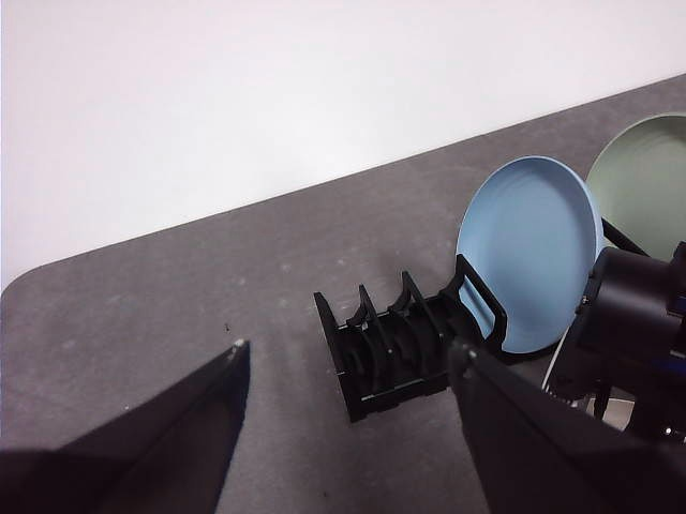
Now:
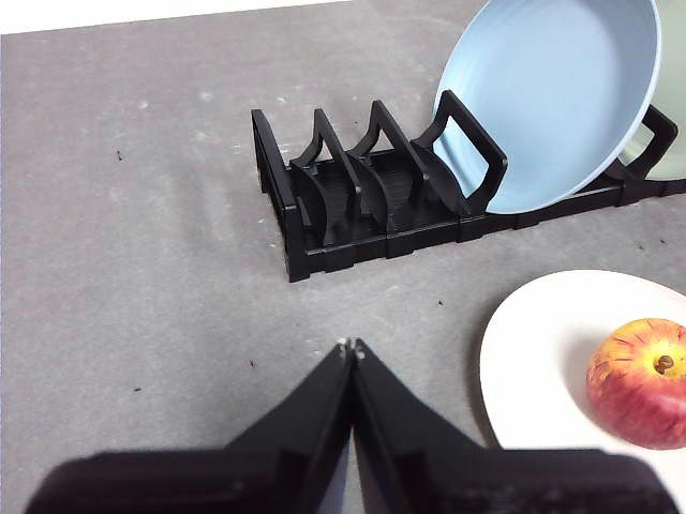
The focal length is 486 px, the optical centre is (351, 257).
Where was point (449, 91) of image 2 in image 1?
[461, 255]
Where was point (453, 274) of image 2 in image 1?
hidden
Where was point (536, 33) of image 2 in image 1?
[521, 207]
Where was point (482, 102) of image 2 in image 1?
[491, 257]
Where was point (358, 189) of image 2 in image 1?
[390, 350]
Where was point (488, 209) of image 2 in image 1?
[503, 348]
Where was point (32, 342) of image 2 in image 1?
hidden
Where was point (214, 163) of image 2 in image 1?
[293, 325]
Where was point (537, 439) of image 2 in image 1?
out of view
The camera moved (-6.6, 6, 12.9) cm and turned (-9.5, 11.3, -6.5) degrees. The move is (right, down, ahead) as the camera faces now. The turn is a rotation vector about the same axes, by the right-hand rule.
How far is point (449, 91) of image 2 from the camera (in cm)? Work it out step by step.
Same point in image 1: (461, 255)
Lens distortion: small
With the camera's turn undone = (461, 255) rotated by (9.5, -11.3, 6.5) degrees = (368, 182)
Shift in y = 182 - 91 = 91 px
Pixels from centre = 182 - 257 = -75 px
Depth = (focal length × move down - pixels from centre × move ahead) / shift = (486 × 6 - (-75) × 12.9) / 91 = (2916 - (-967.5)) / 91 = 3883.5 / 91 = 42.7 cm
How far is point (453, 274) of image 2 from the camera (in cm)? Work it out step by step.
Same point in image 1: hidden, so can't triangulate
Depth ≈ 39.3 cm
